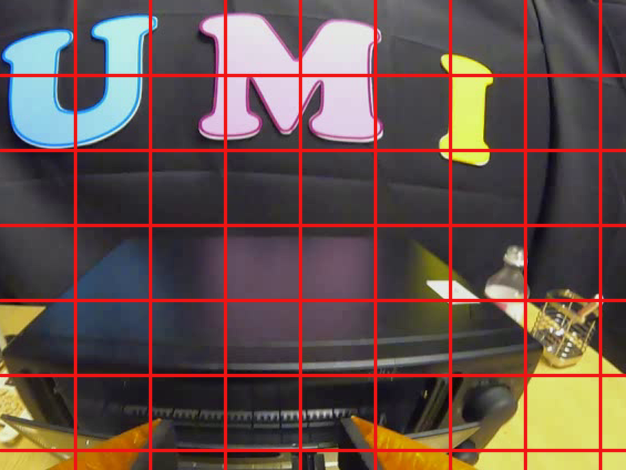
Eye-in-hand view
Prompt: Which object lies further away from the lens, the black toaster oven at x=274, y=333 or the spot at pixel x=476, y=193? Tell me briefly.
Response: The spot at pixel x=476, y=193 is further away.

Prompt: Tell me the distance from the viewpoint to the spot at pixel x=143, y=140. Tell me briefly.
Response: The spot at pixel x=143, y=140 sits about 0.610 m away.

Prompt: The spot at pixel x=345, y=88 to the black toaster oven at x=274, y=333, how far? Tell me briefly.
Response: Somewhere around 0.625 m.

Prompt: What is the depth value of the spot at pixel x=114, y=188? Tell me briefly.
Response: Maybe 0.620 m.

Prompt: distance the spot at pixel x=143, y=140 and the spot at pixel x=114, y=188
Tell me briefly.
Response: approx 0.122 m

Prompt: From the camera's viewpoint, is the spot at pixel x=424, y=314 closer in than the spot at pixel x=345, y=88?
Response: yes

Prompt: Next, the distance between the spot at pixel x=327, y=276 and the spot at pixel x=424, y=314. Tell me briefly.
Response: Around 0.093 m.

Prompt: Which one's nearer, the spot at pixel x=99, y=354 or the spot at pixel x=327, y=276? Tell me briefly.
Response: The closer one is the spot at pixel x=99, y=354.

